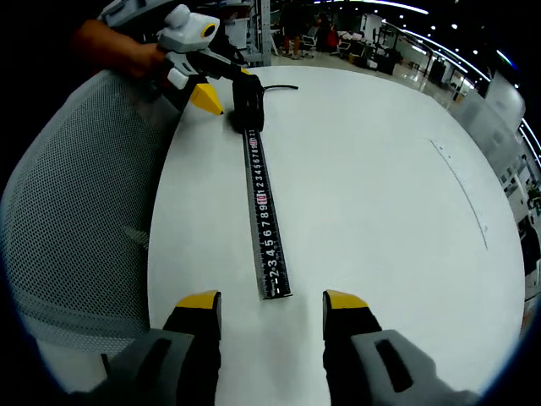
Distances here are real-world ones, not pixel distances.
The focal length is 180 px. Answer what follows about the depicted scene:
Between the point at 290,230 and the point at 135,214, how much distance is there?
21.1 cm

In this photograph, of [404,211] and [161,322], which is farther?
[404,211]

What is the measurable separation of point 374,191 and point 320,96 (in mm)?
279

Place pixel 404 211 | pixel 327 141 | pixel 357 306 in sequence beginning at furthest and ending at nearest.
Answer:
pixel 327 141 → pixel 404 211 → pixel 357 306

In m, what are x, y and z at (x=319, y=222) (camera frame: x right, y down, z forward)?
(0.051, 0.016, 0.190)

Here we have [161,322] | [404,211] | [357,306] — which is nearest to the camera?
[357,306]

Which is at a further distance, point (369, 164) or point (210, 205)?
point (369, 164)

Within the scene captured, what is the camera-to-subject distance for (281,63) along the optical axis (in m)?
2.42

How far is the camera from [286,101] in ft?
1.07

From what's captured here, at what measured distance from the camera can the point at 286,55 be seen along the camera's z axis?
8.510 ft

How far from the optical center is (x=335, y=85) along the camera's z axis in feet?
1.31

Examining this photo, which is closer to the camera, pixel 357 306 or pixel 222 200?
pixel 357 306

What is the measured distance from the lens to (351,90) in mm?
386

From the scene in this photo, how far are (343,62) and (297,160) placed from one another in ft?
13.77

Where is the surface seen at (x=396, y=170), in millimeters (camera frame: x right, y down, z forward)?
(197, -61, 233)

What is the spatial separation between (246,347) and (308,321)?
6.2 centimetres

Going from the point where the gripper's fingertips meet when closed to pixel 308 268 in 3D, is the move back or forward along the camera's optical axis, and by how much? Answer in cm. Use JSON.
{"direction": "forward", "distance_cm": 4.0}

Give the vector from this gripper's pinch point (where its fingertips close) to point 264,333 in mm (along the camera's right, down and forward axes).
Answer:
(-12, 52, 9)

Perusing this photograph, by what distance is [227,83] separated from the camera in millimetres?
400

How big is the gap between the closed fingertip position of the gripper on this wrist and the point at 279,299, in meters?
0.03

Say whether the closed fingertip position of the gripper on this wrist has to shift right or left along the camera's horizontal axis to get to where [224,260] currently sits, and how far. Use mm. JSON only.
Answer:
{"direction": "left", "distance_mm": 52}

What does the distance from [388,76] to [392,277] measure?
4586 mm

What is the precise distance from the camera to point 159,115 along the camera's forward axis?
0.879ft

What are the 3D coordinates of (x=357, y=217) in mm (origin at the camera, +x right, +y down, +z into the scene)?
(99, 11, 192)

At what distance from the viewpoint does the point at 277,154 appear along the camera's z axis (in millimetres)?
242

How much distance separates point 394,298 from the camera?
0.469 feet

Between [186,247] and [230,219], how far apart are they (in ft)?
0.19
